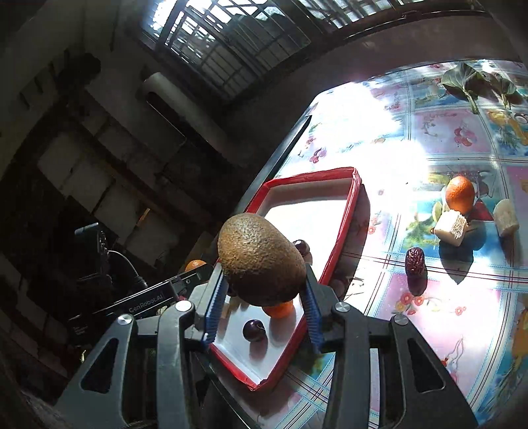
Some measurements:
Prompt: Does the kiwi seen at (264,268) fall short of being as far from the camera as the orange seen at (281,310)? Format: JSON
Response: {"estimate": "yes"}

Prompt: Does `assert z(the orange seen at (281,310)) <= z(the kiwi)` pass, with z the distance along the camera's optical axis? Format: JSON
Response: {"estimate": "no"}

